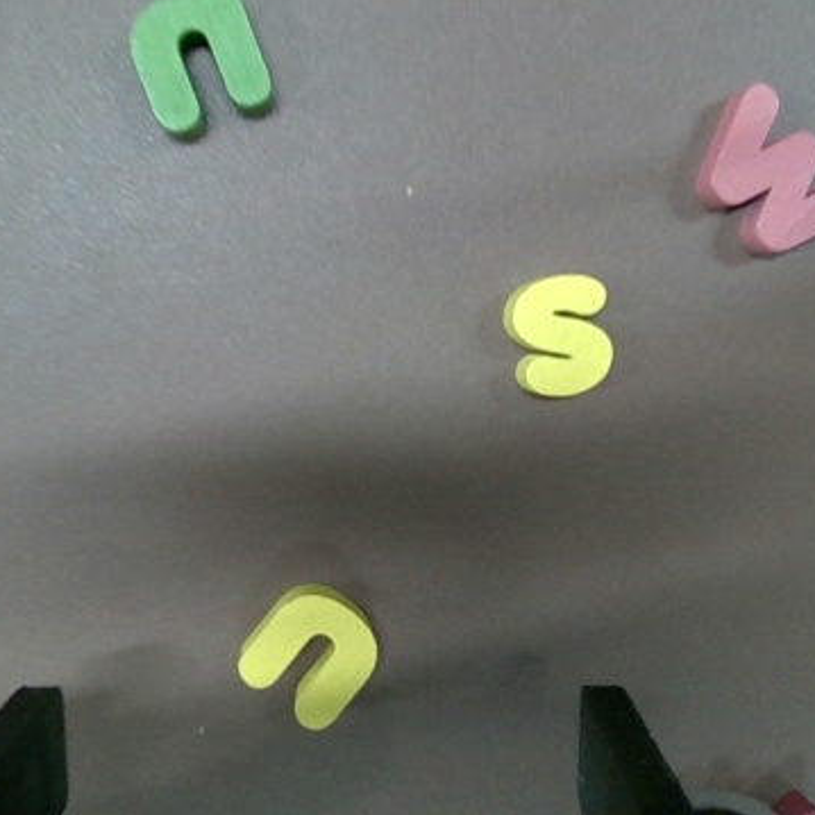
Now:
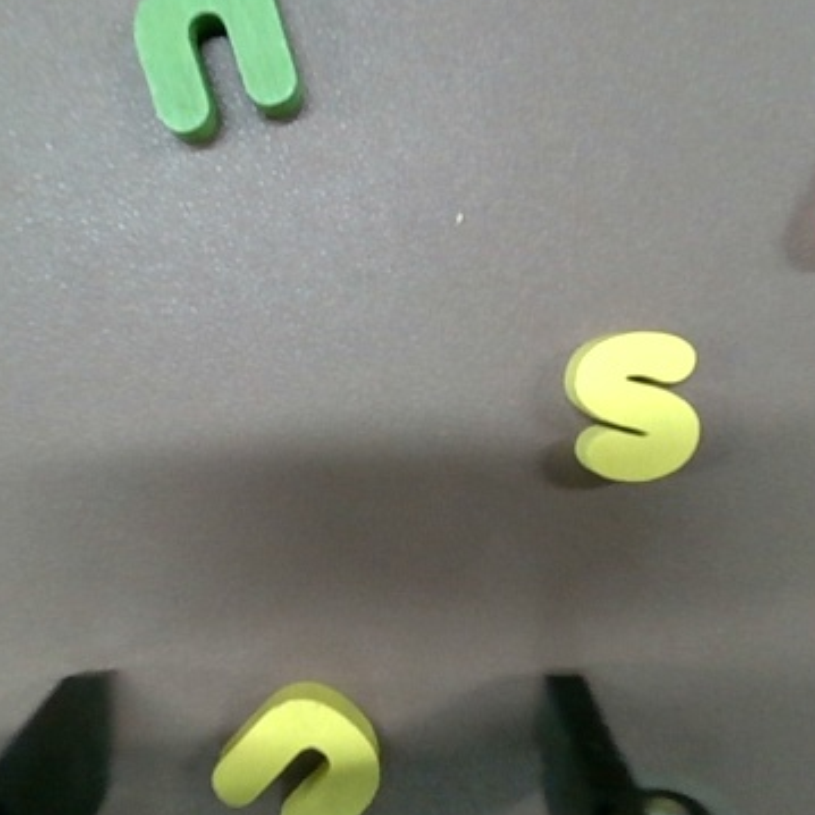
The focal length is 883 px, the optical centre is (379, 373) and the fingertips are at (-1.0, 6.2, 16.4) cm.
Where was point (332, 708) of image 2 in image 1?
[334, 600]
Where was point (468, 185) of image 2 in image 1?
[415, 163]
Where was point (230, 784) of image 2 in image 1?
[254, 669]
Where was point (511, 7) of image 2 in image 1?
[441, 16]
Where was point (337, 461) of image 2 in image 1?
[321, 399]
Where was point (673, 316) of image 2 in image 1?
[586, 261]
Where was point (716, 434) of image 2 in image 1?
[626, 354]
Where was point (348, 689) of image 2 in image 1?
[343, 585]
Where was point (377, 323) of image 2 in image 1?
[348, 282]
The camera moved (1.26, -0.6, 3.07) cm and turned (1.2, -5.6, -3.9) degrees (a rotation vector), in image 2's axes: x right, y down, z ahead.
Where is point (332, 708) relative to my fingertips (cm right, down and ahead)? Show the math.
In image 1: (334, 600)
Lens distortion: small
With the camera's turn undone = (334, 600) rotated by (-1.2, 5.6, 3.9) degrees = (404, 619)
Shift in y = 619 - 708 = -89 px
Pixels from centre = 619 - 373 = 246 px
Depth = (focal length * move down - pixels from centre * move ahead) / shift = (883 * (-0.6) - 246 * 3.07) / (-89) = (-529.8 - 755.22) / (-89) = -1285.02 / (-89) = 14.4 cm
Right of the camera = (x - centre x) * depth / focal length = (332 - 379) * 14.4 / 883 = -0.8 cm
Down from the camera = (y - centre y) * depth / focal length = (708 - 373) * 14.4 / 883 = 5.5 cm
From the fingertips = (right, down, depth) - fingertips = (-0.8, 5.5, 14.4) - (-1.0, 6.2, 16.4) = (0.2, -0.7, -2.0) cm
Between the fingers? yes
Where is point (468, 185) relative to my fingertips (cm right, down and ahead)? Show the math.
In image 1: (415, 163)
Lens distortion: small
With the camera's turn undone = (415, 163) rotated by (-1.2, 5.6, 3.9) degrees = (515, 186)
Shift in x = 515 - 468 = 47 px
Pixels from centre = 515 - 379 = 136 px
Depth = (focal length * move right - pixels from centre * move ahead) / shift = (883 * 1.26 - 136 * 3.07) / 47 = (1112.58 - 417.52) / 47 = 695.06 / 47 = 14.8 cm
Right of the camera = (x - centre x) * depth / focal length = (468 - 379) * 14.8 / 883 = 1.5 cm
Down from the camera = (y - centre y) * depth / focal length = (185 - 373) * 14.8 / 883 = -3.2 cm
From the fingertips = (right, down, depth) - fingertips = (1.5, -3.2, 14.8) - (-1.0, 6.2, 16.4) = (2.5, -9.4, -1.6) cm
Between the fingers? no
